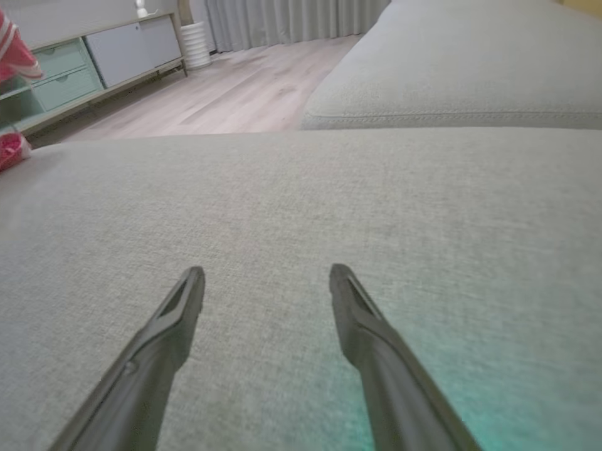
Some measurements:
Input: What's the camera-distance offset of point (227, 106) beyond point (7, 411)? Roughly is fine. Tell me briefly.
Output: Estimated 172 centimeters.
Input: depth from camera for point (530, 255)
Roughly is fine. Tell me briefly.
Output: I'd estimate 14 centimeters.
Input: distance camera point (472, 220)
Roughly is fine. Tell me briefly.
Output: Approximately 16 centimeters.
Input: Point (172, 103) is how far from point (530, 255)? Roughly is fine. Tell me briefly.
Output: ~235 centimeters
Input: What's the camera depth reading for point (172, 103)? Roughly is fine. Tell me briefly.
Output: About 210 centimeters from the camera.
Input: Camera-to-point (121, 408) range? Roughly is fine. Tell me briefly.
Output: 5 centimeters from the camera.
Input: Distance, point (7, 411) to point (121, 408)? Roughly is fine. Tell me briefly.
Output: I'd say 10 centimeters.
Input: What's the range from the camera to point (140, 50)? Roughly is fine. Tell me briefly.
Output: Roughly 223 centimeters.
